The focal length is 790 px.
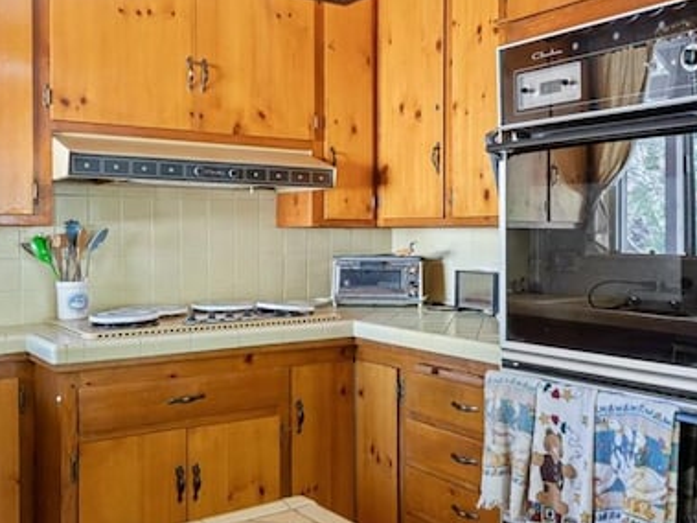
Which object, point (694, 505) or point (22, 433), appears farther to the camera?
point (22, 433)

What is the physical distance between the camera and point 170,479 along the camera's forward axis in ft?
8.35

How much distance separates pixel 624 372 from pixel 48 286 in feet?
6.62

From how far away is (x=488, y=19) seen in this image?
258cm

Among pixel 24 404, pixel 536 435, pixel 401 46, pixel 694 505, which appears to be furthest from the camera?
pixel 401 46

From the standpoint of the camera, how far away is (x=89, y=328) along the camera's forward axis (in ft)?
8.44

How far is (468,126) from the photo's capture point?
105 inches

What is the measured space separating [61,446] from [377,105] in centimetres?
169

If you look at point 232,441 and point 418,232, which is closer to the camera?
point 232,441

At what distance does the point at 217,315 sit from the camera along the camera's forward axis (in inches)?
113

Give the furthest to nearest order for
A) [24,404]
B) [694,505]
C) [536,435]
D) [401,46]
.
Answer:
[401,46] → [24,404] → [536,435] → [694,505]

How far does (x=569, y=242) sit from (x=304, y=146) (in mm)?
1414

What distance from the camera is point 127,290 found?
3040 millimetres

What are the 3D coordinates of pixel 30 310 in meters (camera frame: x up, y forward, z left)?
(-0.16, 2.85, 1.09)

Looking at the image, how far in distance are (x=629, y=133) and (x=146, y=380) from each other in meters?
1.61

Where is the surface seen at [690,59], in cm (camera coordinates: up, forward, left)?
(43, 160, -73)

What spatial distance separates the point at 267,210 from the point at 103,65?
909 mm

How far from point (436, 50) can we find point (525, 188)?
3.23 feet

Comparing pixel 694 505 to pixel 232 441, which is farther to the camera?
pixel 232 441

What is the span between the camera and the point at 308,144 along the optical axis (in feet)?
10.2

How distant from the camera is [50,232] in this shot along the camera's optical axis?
286cm

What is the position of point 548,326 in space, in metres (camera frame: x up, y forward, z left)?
(-0.17, 1.99, -0.51)

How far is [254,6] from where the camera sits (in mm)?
2932
